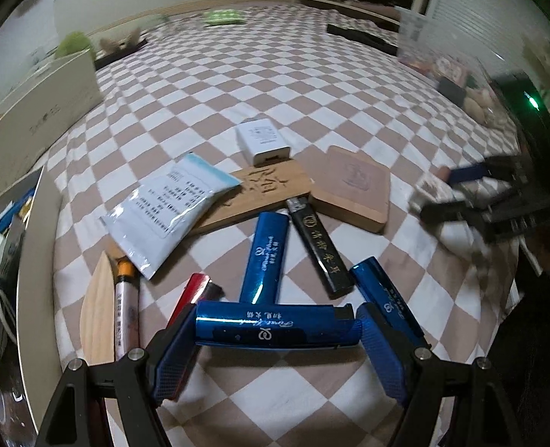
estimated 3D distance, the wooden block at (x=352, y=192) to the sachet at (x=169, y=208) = 13.5 centimetres
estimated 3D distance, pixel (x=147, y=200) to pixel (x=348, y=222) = 15.2 centimetres
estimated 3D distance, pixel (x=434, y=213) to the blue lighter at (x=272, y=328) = 16.4 centimetres
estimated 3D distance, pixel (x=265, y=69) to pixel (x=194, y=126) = 19.3 centimetres
